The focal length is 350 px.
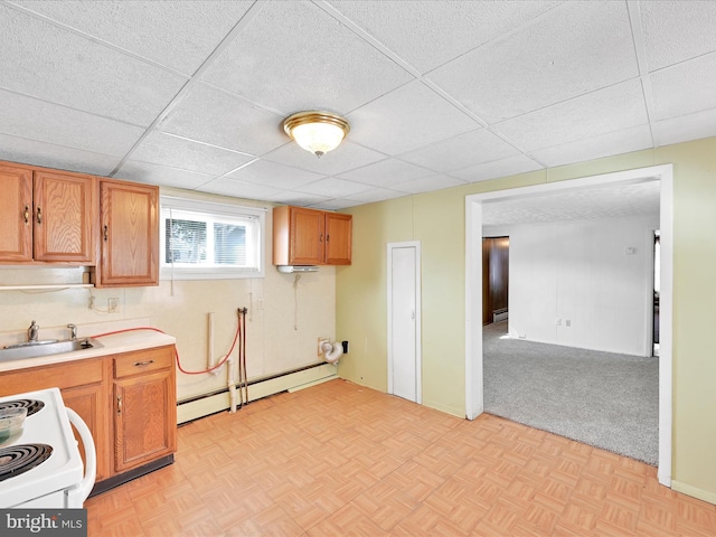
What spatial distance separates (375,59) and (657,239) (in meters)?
7.53

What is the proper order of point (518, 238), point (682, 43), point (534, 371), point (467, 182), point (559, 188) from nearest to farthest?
point (682, 43) → point (559, 188) → point (467, 182) → point (534, 371) → point (518, 238)

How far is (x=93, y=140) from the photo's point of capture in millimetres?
2131

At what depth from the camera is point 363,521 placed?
2.12 metres

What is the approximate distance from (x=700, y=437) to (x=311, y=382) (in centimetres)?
367

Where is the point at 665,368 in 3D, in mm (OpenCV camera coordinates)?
(2104, 686, 2396)

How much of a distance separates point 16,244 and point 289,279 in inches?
98.4

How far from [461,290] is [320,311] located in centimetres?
199

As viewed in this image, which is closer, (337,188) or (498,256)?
(337,188)

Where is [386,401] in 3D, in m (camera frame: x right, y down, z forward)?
(0.33, 1.52, 4.01)

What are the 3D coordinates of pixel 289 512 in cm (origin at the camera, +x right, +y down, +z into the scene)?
(-43, 154, 220)

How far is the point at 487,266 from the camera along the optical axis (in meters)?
8.98

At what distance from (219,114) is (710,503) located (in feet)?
12.4

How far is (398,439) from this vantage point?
10.2ft

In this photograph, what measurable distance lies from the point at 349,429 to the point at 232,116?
2.81 metres

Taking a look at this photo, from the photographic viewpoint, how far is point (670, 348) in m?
2.38

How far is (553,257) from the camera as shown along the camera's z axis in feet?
22.3

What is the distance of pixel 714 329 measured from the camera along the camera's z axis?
224 centimetres

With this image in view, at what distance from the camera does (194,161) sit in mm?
2586

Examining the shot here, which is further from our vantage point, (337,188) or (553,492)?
(337,188)

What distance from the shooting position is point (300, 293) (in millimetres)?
4496

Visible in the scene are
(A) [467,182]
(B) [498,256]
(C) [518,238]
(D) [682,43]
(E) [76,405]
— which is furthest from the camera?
(B) [498,256]
